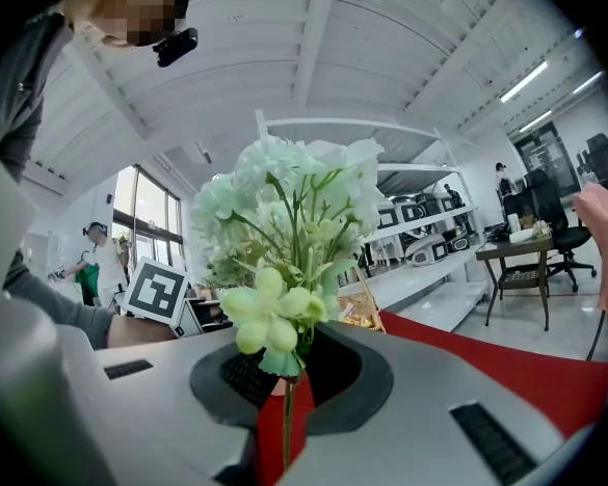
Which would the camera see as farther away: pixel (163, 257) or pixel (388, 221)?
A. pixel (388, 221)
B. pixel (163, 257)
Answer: B.
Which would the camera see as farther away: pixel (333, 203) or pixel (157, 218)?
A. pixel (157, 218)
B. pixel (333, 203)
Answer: A.
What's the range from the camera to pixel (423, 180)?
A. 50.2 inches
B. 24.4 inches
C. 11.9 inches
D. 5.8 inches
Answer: A.
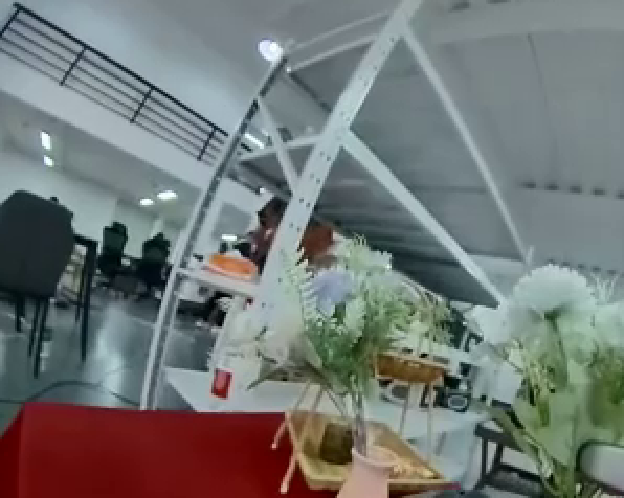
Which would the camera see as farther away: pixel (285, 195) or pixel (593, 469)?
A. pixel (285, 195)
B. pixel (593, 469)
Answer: A.
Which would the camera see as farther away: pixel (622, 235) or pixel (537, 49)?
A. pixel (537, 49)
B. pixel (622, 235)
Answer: B.
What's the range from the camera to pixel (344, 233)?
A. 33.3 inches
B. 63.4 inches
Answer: B.
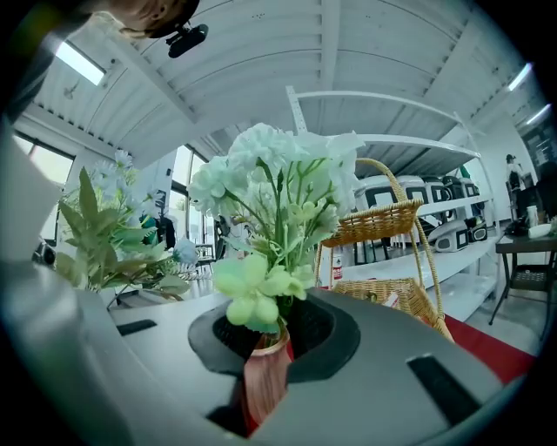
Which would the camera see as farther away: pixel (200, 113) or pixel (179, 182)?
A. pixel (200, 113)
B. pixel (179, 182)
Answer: B.
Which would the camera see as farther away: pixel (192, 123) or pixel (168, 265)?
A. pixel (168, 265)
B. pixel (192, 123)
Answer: B.
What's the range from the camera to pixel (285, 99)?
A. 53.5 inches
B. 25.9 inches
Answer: A.
